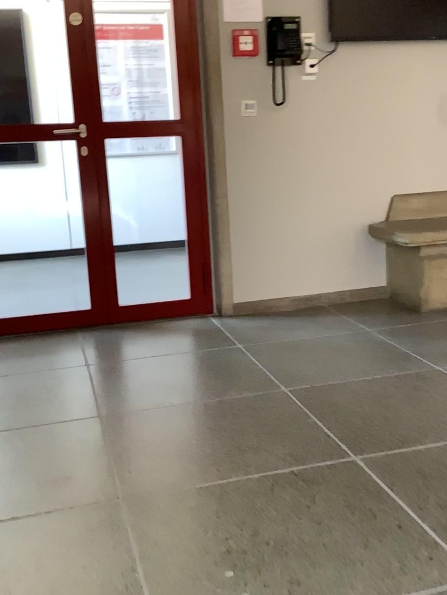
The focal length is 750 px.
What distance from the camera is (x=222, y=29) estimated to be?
156 inches

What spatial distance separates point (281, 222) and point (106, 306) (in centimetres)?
109

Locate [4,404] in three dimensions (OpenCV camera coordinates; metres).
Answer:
(-0.85, 0.42, 2.98)

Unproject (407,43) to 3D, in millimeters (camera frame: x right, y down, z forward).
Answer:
(1060, -1460, 4203)

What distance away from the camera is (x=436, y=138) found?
4388mm

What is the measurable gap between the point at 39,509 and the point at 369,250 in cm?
284

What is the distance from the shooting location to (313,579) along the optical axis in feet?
5.63

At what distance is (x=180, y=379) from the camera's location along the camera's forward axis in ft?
10.3

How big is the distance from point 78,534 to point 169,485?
33 centimetres

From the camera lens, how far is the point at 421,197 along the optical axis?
4.41m

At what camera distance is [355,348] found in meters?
3.45

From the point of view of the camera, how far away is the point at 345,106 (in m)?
4.21

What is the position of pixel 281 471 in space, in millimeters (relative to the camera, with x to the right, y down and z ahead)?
(176, 521, 2256)

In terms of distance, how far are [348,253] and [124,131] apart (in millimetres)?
1474

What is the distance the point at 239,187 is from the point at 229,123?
0.35 metres

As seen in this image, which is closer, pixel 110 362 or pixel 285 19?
pixel 110 362

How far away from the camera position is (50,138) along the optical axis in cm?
397

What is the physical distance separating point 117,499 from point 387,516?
751 millimetres

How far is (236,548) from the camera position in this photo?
186 cm

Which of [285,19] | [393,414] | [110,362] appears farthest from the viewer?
[285,19]

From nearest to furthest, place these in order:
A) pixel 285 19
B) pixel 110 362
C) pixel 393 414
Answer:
pixel 393 414 < pixel 110 362 < pixel 285 19
